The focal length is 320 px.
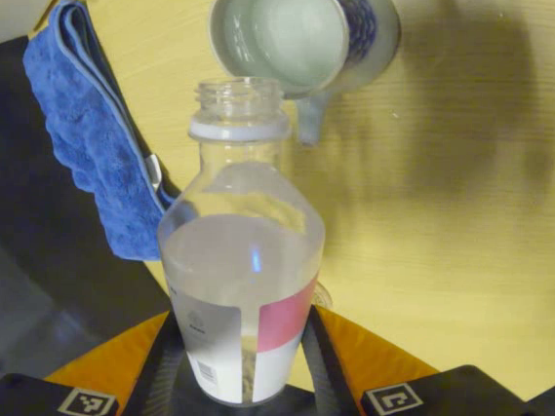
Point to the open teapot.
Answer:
[291, 27]

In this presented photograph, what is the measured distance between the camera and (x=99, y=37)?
0.24 m

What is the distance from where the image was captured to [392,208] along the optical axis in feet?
0.76

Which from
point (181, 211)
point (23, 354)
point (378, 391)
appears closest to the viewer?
point (378, 391)

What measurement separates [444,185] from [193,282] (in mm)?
185

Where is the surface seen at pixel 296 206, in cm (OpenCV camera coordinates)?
(0.6, -0.1, 10.4)

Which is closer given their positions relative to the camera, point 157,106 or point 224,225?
point 224,225

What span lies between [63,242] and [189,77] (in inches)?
13.88

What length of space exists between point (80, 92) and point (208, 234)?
0.959 feet

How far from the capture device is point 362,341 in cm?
11.3

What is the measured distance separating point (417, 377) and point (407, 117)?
0.17 meters

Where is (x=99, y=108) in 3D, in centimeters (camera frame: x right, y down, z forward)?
(-19.3, -12.3, 28.6)

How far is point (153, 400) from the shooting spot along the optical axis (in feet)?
0.26

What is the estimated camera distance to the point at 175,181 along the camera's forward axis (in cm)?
33.6

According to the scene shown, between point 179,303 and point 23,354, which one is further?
point 23,354

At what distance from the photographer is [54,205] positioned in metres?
0.38

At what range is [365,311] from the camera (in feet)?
1.04

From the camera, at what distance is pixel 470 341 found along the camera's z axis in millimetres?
278
